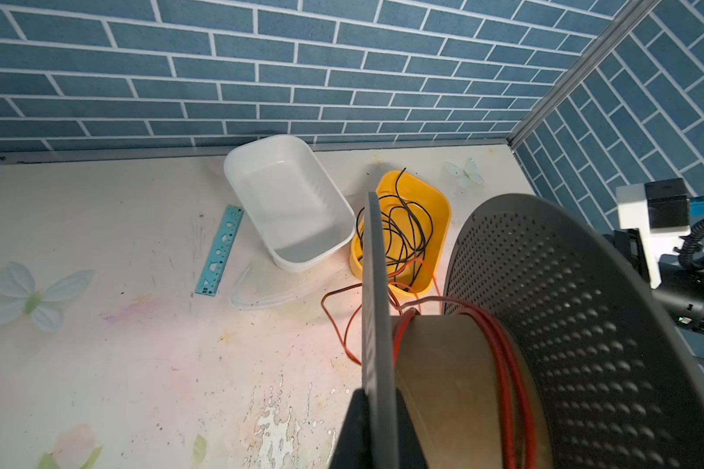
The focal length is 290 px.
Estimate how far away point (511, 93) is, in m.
0.774
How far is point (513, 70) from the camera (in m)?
0.698
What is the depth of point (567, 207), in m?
0.841
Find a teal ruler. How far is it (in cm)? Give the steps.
Location: (219, 256)
Opposite edges: (204, 295), (235, 206)
Size in the image = √((235 - 204)² + (295 - 206)²) = 94 px
Physical size ≈ 15.6 cm
Depth = focal length · physical size / size in the image = 290 · 15.6 / 94 = 48.1 cm
